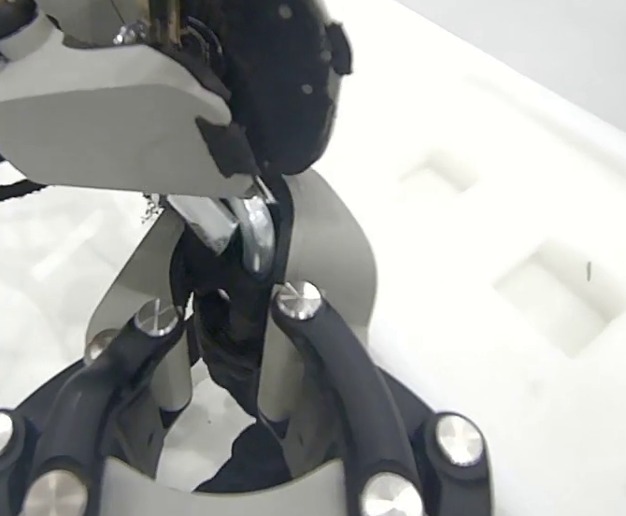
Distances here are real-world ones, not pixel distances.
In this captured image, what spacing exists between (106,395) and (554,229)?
0.256 m

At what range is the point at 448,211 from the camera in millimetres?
271

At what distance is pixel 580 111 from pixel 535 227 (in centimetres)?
10.2

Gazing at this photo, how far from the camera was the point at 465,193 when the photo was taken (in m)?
0.279

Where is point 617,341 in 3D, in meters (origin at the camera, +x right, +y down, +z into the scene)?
(0.143, 0.039, 0.233)

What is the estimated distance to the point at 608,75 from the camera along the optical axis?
4.213 ft

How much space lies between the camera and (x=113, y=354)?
0.081m

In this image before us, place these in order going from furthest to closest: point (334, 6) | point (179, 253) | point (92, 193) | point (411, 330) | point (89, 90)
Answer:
point (334, 6) → point (92, 193) → point (411, 330) → point (179, 253) → point (89, 90)

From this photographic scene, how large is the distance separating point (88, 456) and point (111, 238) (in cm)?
26.8

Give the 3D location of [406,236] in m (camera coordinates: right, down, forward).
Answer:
(0.051, -0.012, 0.262)

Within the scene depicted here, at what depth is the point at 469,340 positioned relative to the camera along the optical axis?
0.765ft

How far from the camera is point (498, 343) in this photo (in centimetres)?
23.3

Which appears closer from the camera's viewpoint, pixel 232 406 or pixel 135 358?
pixel 135 358

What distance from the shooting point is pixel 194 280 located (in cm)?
11.4

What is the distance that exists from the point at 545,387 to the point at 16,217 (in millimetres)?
357

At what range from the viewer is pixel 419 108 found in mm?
323

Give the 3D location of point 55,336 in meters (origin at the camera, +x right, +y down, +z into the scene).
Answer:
(-0.165, 0.052, 0.271)

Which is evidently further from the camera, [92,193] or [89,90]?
[92,193]

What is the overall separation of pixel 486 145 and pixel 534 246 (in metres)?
0.075

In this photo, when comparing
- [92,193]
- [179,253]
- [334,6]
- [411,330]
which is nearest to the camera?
[179,253]

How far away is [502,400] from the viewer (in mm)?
220

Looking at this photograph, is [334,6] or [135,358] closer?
[135,358]

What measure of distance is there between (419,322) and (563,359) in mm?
67
